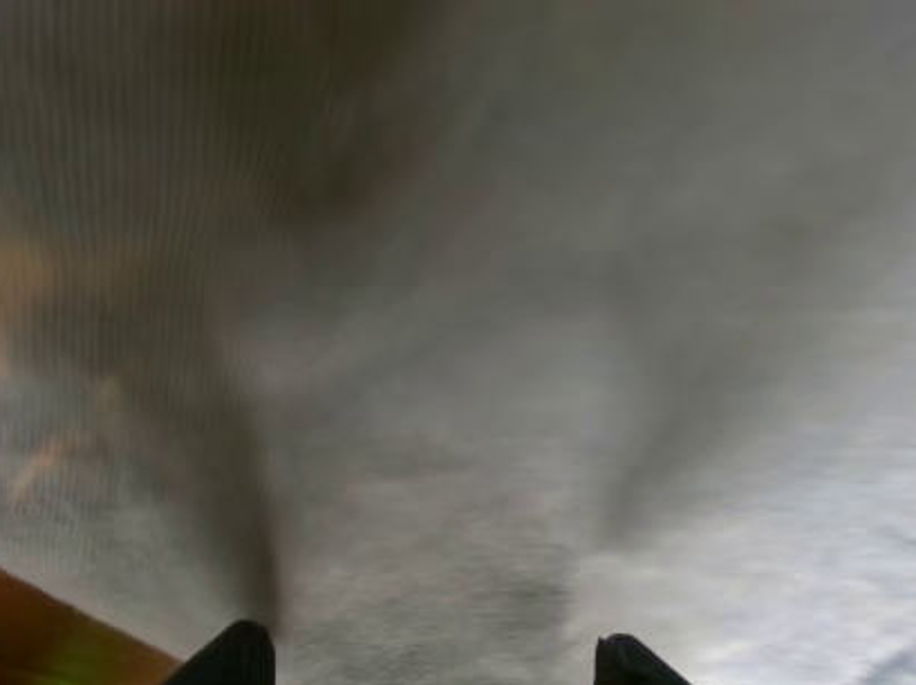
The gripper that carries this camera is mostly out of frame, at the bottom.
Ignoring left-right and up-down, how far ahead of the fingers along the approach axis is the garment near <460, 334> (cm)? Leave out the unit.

1.1

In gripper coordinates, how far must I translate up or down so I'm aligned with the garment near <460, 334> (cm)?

4.1 up

